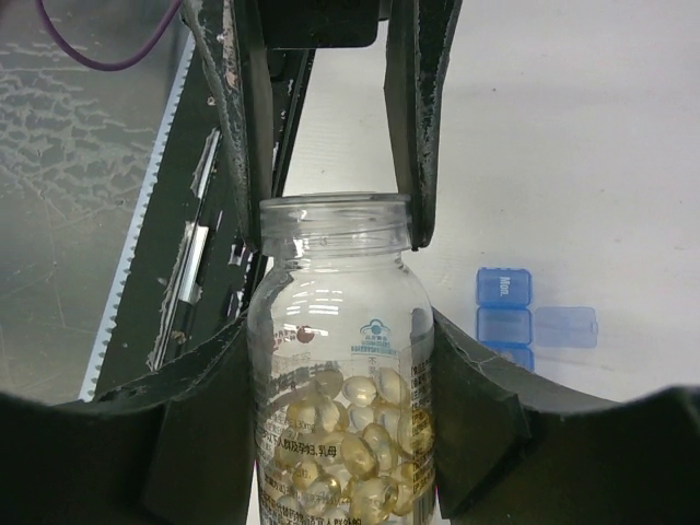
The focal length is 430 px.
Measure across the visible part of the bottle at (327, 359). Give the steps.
Actual size ≈ 4.4 cm
Endpoints: (251, 360), (429, 358)
Size in the image = √((429 − 251)² + (360 − 358)²) = 178 px
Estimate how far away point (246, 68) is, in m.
0.10
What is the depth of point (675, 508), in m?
0.04
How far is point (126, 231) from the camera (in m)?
0.40
